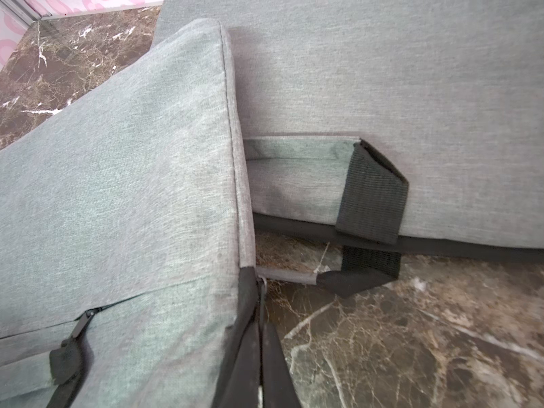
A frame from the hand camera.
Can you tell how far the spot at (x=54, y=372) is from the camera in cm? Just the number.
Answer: 13.8
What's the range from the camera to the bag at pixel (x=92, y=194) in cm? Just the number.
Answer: 18.0
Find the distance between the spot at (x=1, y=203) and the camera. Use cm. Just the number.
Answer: 21.9
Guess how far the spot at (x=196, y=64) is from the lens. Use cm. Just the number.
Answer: 17.3
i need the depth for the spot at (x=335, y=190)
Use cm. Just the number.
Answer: 16.2
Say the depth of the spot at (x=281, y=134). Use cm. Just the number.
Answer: 17.8
